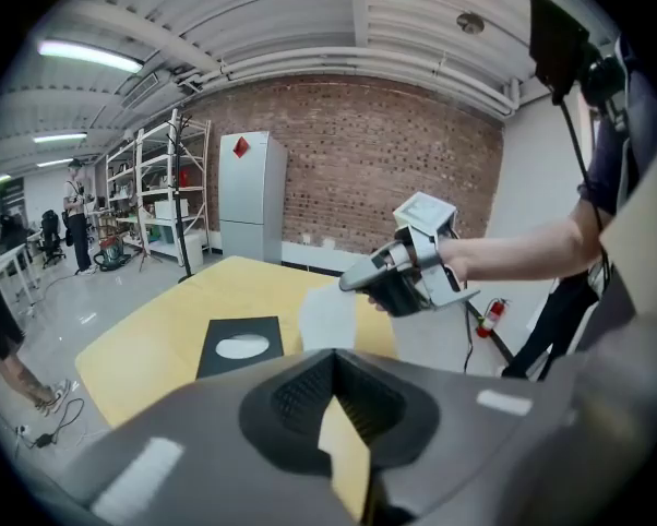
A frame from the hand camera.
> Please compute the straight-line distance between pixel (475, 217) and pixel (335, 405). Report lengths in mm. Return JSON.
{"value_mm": 2402}
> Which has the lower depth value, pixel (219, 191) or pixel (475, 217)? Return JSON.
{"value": "pixel (219, 191)"}
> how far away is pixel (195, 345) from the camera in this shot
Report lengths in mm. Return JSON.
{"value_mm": 238}
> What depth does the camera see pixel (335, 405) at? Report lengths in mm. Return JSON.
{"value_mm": 197}
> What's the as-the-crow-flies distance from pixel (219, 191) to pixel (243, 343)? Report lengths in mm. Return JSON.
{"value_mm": 1719}
